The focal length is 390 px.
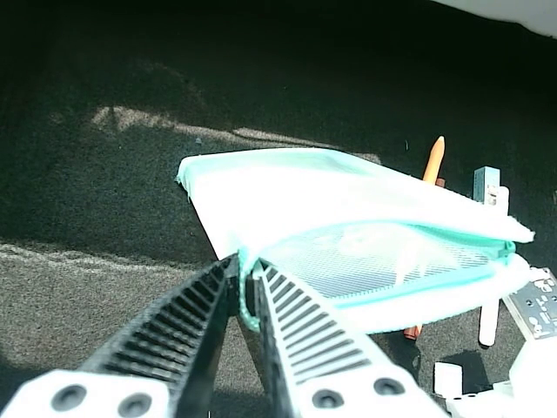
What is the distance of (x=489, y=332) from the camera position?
11.69 inches

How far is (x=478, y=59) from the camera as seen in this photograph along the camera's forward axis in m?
0.304

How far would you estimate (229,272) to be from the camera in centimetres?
13.8

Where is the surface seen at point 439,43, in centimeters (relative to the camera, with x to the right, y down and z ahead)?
(12.4, -13.5, 30.2)

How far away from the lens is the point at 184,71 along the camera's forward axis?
0.275 m

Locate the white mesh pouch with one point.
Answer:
(365, 236)

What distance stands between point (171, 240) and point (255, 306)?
0.144 metres

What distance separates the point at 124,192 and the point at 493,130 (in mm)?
274

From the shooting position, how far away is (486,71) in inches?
11.99

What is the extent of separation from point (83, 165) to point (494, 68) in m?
0.310

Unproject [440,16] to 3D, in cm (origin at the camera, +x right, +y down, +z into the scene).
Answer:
(12.5, -15.6, 30.4)

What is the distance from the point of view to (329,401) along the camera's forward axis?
0.076 m

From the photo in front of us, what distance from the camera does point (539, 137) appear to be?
30.5cm

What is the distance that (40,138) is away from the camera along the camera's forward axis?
0.853 ft

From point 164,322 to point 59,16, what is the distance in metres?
0.265
